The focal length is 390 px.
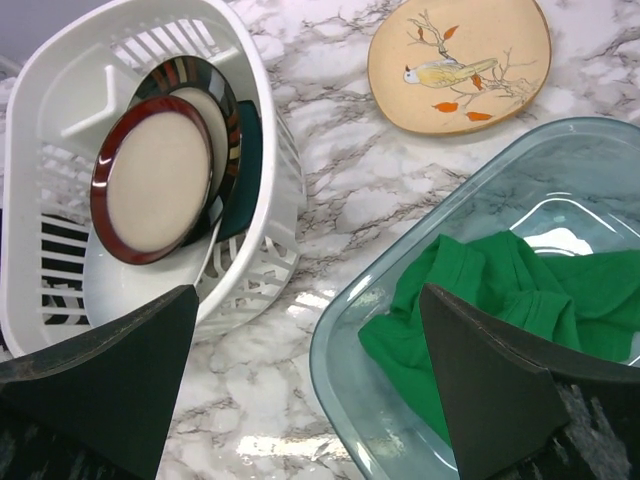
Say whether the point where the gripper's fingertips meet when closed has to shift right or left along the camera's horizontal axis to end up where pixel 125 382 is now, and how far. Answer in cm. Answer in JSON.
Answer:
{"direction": "left", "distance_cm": 4.3}

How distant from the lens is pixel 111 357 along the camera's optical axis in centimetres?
9.0

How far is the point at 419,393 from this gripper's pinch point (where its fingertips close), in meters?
0.235

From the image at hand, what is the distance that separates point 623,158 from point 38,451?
1.541 feet

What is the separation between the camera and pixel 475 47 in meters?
0.456

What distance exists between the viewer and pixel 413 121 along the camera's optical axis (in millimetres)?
452

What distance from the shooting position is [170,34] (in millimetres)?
480

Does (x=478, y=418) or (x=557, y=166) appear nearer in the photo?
(x=478, y=418)

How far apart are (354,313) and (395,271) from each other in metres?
0.057

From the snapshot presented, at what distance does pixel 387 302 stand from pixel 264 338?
0.162 meters

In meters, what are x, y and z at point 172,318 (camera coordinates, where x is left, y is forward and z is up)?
(0.048, 0.125, -0.024)

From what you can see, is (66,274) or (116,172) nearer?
(66,274)

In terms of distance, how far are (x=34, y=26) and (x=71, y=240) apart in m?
0.496

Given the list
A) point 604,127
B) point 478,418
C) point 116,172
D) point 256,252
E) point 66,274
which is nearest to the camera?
point 478,418

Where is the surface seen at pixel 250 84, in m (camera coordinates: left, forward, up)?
(0.087, 0.469, 0.189)

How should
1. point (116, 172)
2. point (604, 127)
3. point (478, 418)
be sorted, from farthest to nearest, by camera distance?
point (116, 172), point (604, 127), point (478, 418)

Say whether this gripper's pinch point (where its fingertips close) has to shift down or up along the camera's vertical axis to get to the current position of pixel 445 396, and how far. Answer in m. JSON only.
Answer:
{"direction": "down", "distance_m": 0.028}

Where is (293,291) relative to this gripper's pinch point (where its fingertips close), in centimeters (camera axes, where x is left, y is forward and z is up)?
(2.9, 32.3, -3.9)

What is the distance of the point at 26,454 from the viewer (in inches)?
2.59

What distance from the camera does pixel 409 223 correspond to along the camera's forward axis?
0.446 m

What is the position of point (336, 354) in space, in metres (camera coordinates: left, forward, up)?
(-0.013, 0.381, -0.109)

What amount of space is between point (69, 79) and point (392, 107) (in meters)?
0.417

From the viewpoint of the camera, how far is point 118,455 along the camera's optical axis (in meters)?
0.092

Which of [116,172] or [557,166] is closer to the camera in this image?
[557,166]

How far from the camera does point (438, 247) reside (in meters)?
0.363

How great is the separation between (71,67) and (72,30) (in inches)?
1.94

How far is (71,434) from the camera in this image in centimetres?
7.6
